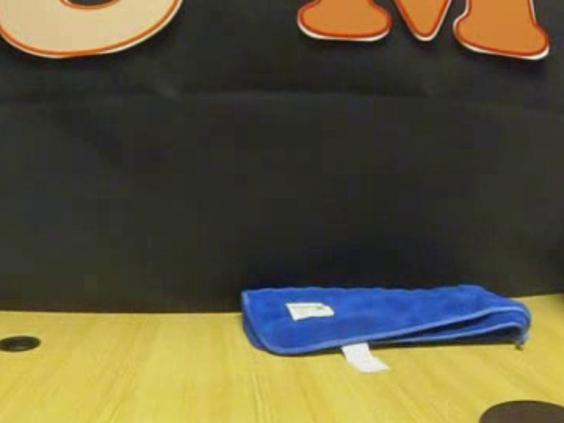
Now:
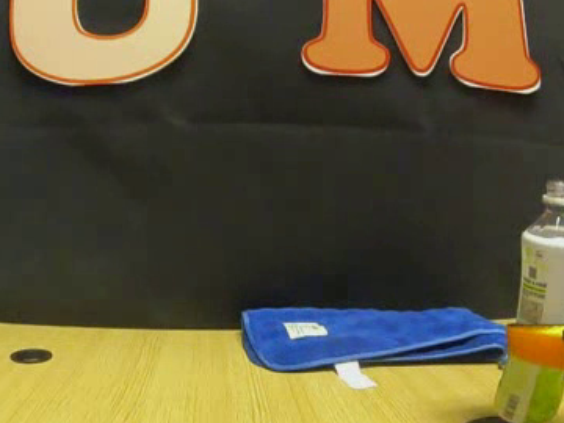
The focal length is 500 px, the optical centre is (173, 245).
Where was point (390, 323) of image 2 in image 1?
[400, 302]
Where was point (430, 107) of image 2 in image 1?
[434, 73]
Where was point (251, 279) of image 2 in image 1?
[250, 258]
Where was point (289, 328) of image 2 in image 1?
[291, 309]
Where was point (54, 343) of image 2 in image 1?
[42, 330]
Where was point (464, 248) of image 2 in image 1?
[475, 222]
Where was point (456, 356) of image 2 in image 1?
[471, 336]
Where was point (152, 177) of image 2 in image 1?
[143, 152]
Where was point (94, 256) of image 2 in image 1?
[85, 236]
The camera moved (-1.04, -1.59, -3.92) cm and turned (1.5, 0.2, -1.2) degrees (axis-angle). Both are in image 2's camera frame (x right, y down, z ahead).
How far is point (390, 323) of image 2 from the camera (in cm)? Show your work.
Match in image 1: (400, 302)
Lens distortion: too large to triangulate
Estimated depth ≈ 64.2 cm
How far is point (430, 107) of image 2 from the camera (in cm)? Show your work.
Match in image 1: (434, 73)
Lens distortion: too large to triangulate
Estimated depth ≈ 60.6 cm
